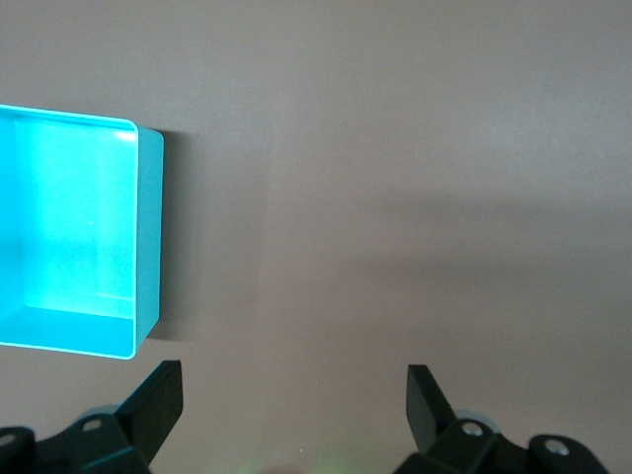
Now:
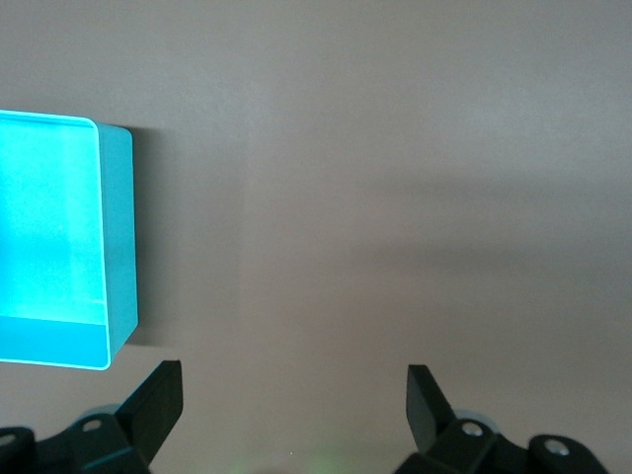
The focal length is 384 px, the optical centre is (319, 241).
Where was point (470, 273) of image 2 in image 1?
[479, 278]
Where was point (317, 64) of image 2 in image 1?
[340, 77]
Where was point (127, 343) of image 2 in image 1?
[149, 336]
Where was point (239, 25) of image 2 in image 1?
[269, 39]
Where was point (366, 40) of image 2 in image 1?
[387, 57]
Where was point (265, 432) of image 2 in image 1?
[276, 428]
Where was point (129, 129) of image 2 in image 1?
[162, 133]
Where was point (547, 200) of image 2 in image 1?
[554, 210]
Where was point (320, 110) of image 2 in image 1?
[341, 119]
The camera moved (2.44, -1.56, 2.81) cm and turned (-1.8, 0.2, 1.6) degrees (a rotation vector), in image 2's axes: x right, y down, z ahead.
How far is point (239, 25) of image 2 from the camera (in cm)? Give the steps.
Same point in image 1: (269, 39)
Lens distortion: small
Corrected for the turn = (269, 39) rotated by (1.8, -0.2, -1.6) degrees = (261, 25)
Disparity in x = 261 − 239 = 22 px
Pixels from centre = 261 − 319 = -58 px
Depth = (focal length × move right − pixels from centre × move ahead) ÷ disparity = (384 × 2.44 − (-58) × 2.81) ÷ 22 = (936.96 − (-162.98)) ÷ 22 = 1099.94 ÷ 22 = 50.0 cm
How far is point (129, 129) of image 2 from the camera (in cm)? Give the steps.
Same point in image 1: (162, 133)
Lens distortion: small
Corrected for the turn = (162, 133) rotated by (1.8, -0.2, -1.6) degrees = (156, 124)
Disparity in x = 156 − 129 = 27 px
Pixels from centre = 156 − 319 = -163 px
Depth = (focal length × move right − pixels from centre × move ahead) ÷ disparity = (384 × 2.44 − (-163) × 2.81) ÷ 27 = (936.96 − (-458.03)) ÷ 27 = 1394.99 ÷ 27 = 51.7 cm
